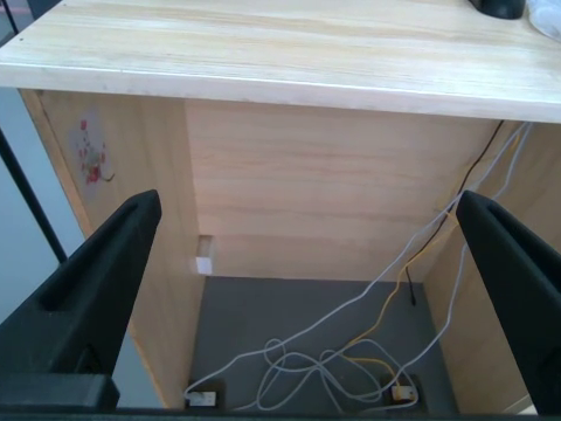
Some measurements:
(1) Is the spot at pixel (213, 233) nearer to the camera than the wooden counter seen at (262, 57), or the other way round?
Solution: the wooden counter seen at (262, 57)
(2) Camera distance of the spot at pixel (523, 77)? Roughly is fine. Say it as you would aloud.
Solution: three hundred ten millimetres
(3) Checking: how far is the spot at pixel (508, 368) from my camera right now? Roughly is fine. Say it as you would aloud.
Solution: eight hundred sixty-six millimetres
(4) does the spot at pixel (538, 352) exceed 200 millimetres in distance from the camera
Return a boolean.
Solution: false
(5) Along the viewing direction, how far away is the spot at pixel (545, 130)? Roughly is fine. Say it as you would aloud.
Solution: seven hundred ninety-four millimetres
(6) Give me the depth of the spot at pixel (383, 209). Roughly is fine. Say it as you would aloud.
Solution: one thousand sixty-one millimetres
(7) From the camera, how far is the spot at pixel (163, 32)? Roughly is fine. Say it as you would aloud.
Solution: three hundred sixteen millimetres
